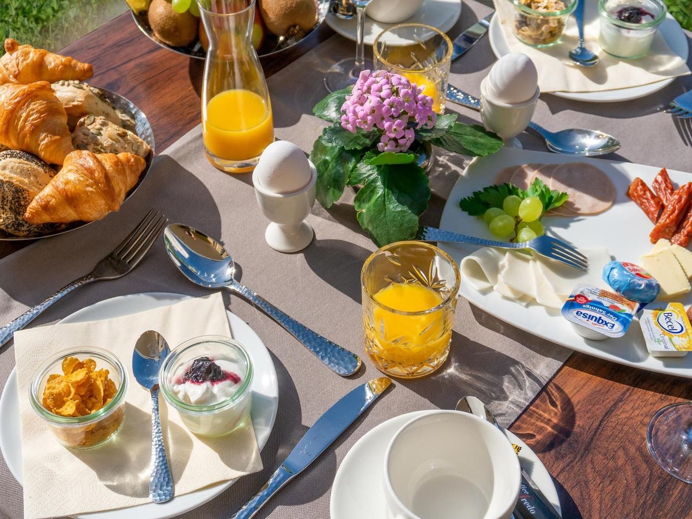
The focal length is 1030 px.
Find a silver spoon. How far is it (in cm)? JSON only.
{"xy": [220, 274], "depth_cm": 86.4}
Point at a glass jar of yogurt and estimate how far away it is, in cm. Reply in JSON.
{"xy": [209, 384], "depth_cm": 74.0}
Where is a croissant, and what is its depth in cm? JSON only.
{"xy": [85, 188], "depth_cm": 85.3}
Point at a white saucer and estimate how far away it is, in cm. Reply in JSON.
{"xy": [607, 95], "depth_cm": 101.5}
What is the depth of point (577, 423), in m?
0.769
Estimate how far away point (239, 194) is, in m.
0.946
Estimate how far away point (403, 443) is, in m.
0.671
